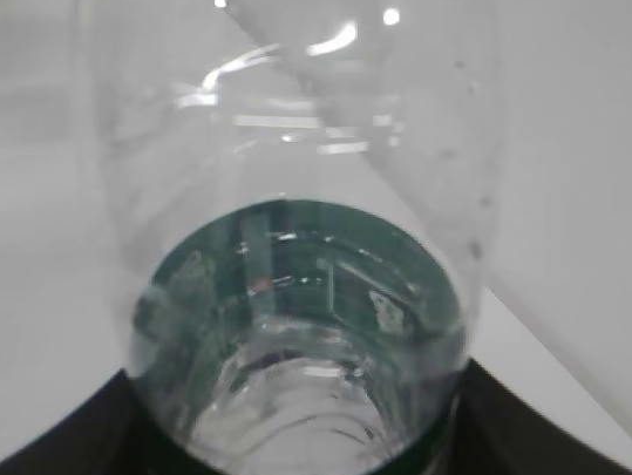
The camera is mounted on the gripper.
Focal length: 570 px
Query: Quick one: depth of the point at (135, 413)?
(A) 8.5 centimeters (B) 13.6 centimeters
Result: (A) 8.5 centimeters
Query: How far does the camera sit from the point at (498, 450)?
(A) 5.3 centimeters (B) 7.6 centimeters (C) 11.0 centimeters
Result: (B) 7.6 centimeters
Query: how far is it the point at (56, 165) to the point at (511, 446)
(A) 9.7 centimeters (B) 20.1 centimeters (C) 41.6 centimeters (D) 86.2 centimeters
Result: (C) 41.6 centimeters
Query: Which sits closer to the camera, the point at (56, 165) or the point at (429, 432), in this frame?
(A) the point at (429, 432) (B) the point at (56, 165)
Result: (A) the point at (429, 432)
Query: For this image, determine the depth of the point at (12, 94).
(A) 45.1 centimeters (B) 25.5 centimeters (C) 14.4 centimeters
Result: (A) 45.1 centimeters
Query: is the camera less than 11 centimeters away from the point at (104, 416)
(A) Yes (B) No
Result: (A) Yes
Query: Distance from the point at (135, 413) to the point at (429, 432)?
(A) 7.6 centimeters (B) 11.0 centimeters (C) 5.2 centimeters
Result: (C) 5.2 centimeters
